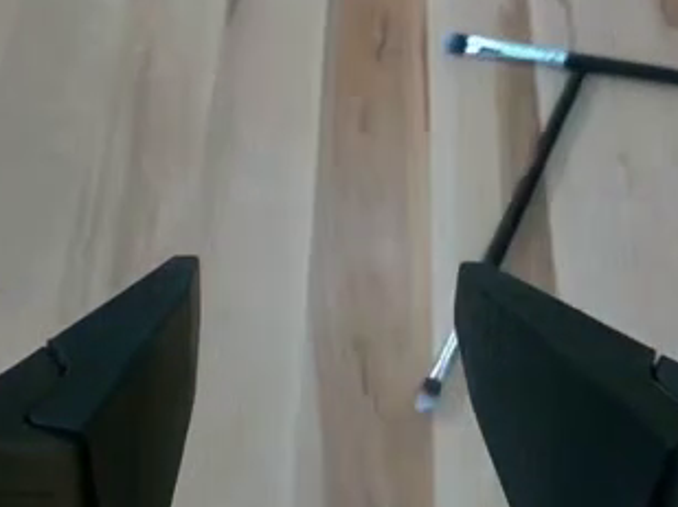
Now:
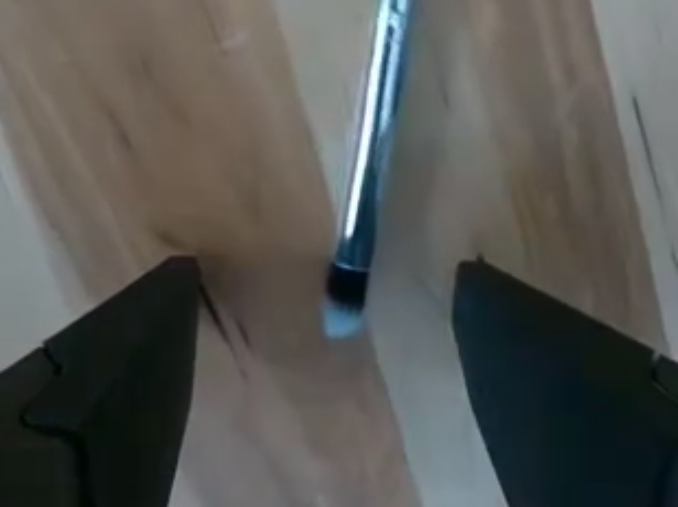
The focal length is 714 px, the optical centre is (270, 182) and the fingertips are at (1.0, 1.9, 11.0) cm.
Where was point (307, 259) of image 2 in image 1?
[417, 373]
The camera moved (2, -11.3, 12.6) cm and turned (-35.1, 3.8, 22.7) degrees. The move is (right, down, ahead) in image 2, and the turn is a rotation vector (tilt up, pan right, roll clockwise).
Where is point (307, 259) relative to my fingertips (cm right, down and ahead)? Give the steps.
Same point in image 1: (417, 373)
Lens distortion: small
Corrected for the turn = (417, 373) rotated by (35.1, -3.8, -22.7) degrees = (348, -135)
Shift in y = -135 - 259 = -394 px
Pixels from centre = -135 - 182 = -317 px
Depth = (focal length · move down - pixels from centre · move ahead) / shift = (714 · (-11.3) - (-317) · 12.6) / (-394) = (-8068.2 - (-3994.2)) / (-394) = -4074 / (-394) = 10.3 cm
Right of the camera = (x - centre x) · depth / focal length = (307 - 270) · 10.3 / 714 = 0.5 cm
Down from the camera = (y - centre y) · depth / focal length = (259 - 182) · 10.3 / 714 = 1.1 cm
From the fingertips = (right, down, depth) - fingertips = (0.5, 1.1, 10.3) - (1.0, 1.9, 11.0) = (-0.5, -0.8, -0.7) cm
Between the fingers? yes
